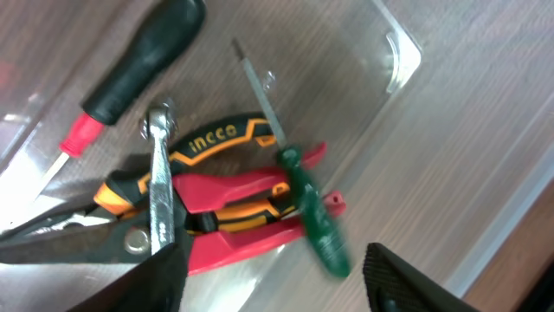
Operator: Where is the screwdriver located at column 324, row 235 left-right relative to the gripper fingers, and how far? Give it in inches. Leave out the unit. Use signs: + is right.
Robot: +0.9
Operator: Compute the distance along the gripper's forward axis from the finger tips to the screwdriver located at column 324, row 235. Give it in inches. Leave out the unit.
Robot: 1.4
